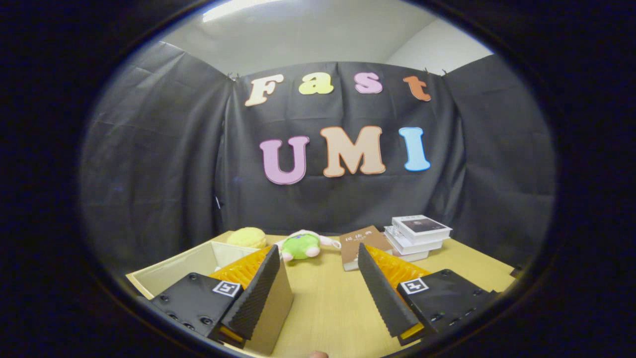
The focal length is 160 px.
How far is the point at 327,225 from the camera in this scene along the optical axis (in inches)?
38.18

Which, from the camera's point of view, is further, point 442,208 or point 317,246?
point 442,208

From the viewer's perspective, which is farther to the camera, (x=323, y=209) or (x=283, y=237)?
(x=323, y=209)

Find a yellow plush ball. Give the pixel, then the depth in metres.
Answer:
(246, 237), 0.555 metres

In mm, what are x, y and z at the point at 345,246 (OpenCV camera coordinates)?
(91, 271, 580)

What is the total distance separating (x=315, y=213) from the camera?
963 millimetres

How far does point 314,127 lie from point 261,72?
2.471 feet

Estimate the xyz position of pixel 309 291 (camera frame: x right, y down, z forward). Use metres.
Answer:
(-0.032, 0.333, 0.354)

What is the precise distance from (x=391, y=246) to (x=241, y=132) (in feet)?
3.568

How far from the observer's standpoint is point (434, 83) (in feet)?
2.560

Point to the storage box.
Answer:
[171, 271]

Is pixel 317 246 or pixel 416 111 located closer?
pixel 317 246

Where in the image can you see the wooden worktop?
[328,308]

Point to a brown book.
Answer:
[360, 243]

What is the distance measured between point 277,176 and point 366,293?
83.3 cm

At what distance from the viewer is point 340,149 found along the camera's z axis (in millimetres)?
923

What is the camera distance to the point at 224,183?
94.8cm

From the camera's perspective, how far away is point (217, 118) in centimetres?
88.2

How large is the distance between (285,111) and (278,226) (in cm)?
83.8

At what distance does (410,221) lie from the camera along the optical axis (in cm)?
64.3

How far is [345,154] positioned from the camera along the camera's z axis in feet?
3.029
